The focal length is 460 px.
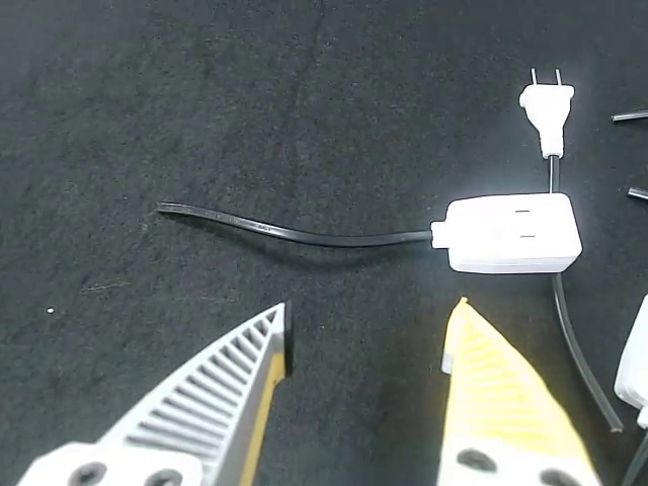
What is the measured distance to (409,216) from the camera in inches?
8.53

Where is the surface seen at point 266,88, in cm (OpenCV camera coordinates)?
(-2.5, -8.1, 25.1)

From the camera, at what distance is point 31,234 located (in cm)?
21.6

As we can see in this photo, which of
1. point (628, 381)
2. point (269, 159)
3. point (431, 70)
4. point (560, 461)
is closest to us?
point (560, 461)

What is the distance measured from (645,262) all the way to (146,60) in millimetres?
272

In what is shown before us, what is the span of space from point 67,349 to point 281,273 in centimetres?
9.5

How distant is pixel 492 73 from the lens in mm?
253

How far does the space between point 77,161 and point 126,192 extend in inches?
1.31

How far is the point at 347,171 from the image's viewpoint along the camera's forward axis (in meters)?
0.228

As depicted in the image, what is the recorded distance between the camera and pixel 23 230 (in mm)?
218

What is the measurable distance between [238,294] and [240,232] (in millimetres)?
30

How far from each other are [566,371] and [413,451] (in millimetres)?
70

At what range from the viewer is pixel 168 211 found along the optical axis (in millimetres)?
219

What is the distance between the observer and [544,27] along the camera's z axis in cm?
26.7

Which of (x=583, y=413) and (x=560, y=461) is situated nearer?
(x=560, y=461)

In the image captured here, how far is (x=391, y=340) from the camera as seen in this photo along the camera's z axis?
192mm

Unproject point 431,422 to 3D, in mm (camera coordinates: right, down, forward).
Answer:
(46, 71, 179)

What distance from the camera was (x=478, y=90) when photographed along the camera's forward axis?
248mm

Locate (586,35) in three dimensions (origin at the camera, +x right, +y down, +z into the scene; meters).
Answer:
(0.157, -0.116, 0.264)

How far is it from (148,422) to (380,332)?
0.398 feet

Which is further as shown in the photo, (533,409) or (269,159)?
(269,159)

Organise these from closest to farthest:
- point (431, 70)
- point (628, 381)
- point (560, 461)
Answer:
point (560, 461) → point (628, 381) → point (431, 70)
